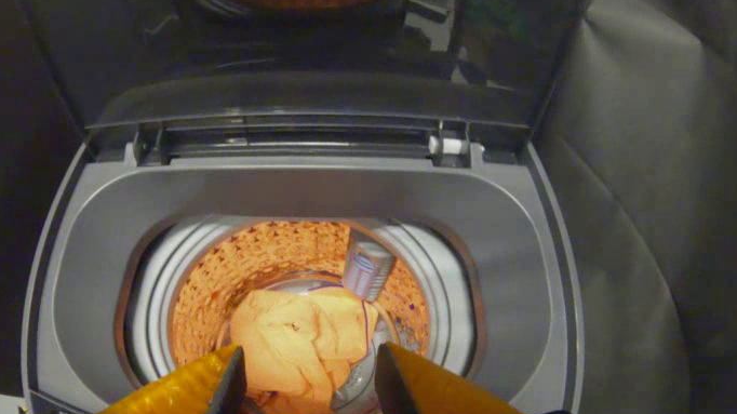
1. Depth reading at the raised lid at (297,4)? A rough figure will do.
160 mm.
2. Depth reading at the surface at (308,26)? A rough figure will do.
173 mm.
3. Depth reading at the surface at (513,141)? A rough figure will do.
236 mm.
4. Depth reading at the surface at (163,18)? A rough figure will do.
150 mm.
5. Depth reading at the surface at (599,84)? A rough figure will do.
437 mm.
